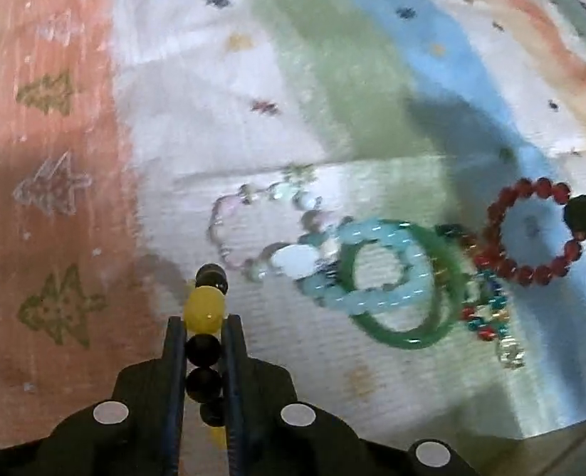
Estimate the depth separation of the spot at x=147, y=91 relative to the spot at x=33, y=459. Give it in centimetres.
It's 18.6 cm deeper.

Estimate the depth separation of the spot at x=137, y=72 relative to the spot at x=39, y=398. Give it in centimetres.
It's 9.7 cm deeper.

Estimate the depth separation of the spot at x=345, y=324 relative to the spot at x=142, y=388. Give it in centimetres.
It's 13.3 cm deeper.

The spot at x=147, y=91 and the spot at x=39, y=398: distance? Give it in centimetres.
It comes to 18.6 cm.

Say the depth of the spot at x=92, y=53. Give it in centimetres.
The camera is 24.7 cm from the spot at x=92, y=53.

